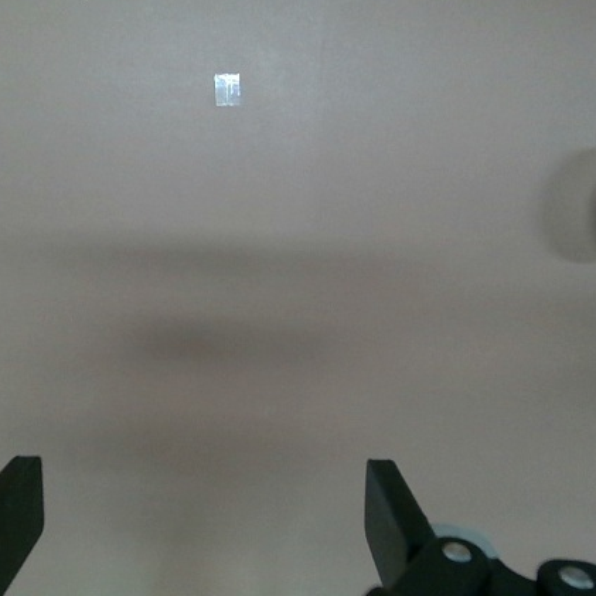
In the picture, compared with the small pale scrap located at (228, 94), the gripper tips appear lower.
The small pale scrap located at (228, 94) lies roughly 43.5 cm from the fingertips.
